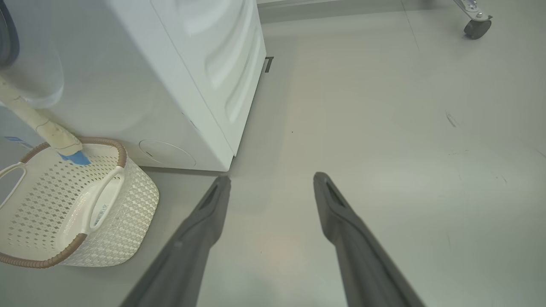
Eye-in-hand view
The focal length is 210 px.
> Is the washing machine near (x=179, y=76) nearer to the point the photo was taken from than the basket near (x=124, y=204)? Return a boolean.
True
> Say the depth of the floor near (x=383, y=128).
47.2 centimetres
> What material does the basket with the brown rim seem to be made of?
Plastic
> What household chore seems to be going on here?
Doing laundry
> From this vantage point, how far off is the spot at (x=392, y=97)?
51.7 centimetres
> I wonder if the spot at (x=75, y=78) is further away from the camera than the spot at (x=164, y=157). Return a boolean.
False
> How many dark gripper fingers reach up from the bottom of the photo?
Two
